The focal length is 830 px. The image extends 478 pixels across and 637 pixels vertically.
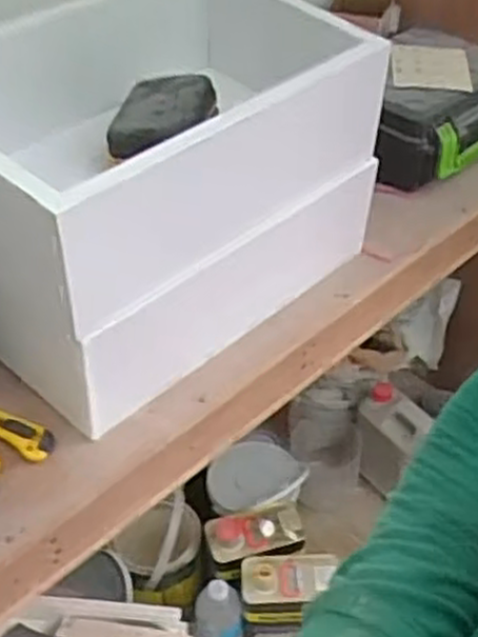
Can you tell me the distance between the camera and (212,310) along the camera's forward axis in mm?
956

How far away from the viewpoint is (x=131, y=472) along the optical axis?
2.915 feet

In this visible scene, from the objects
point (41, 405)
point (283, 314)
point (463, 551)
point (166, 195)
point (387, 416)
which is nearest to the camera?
point (463, 551)

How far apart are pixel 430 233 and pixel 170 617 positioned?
2.493 ft

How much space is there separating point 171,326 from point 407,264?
374mm

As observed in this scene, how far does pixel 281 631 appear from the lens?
4.613 ft

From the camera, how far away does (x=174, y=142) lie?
744mm

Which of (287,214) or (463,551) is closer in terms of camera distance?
(463,551)

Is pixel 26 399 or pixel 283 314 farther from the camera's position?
pixel 283 314

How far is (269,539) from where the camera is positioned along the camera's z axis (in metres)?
1.451

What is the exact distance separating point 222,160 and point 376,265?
1.165ft

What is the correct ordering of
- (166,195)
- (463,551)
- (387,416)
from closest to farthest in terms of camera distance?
(463,551) → (166,195) → (387,416)

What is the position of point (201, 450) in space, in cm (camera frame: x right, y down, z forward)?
(-4.3, 15.4, 96.5)

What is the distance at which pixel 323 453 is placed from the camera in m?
1.911

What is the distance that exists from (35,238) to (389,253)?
544 mm

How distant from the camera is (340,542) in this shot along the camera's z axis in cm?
184.0

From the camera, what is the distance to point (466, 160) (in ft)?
4.064

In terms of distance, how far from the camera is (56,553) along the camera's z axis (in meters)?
0.841

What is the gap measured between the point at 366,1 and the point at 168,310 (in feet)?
2.808

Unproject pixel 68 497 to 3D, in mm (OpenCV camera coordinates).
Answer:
(-171, 182, 850)

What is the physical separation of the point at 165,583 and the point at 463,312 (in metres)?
0.897

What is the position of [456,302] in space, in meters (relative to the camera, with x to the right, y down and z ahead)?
(0.485, -0.036, 1.812)

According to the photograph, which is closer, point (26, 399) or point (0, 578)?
point (0, 578)
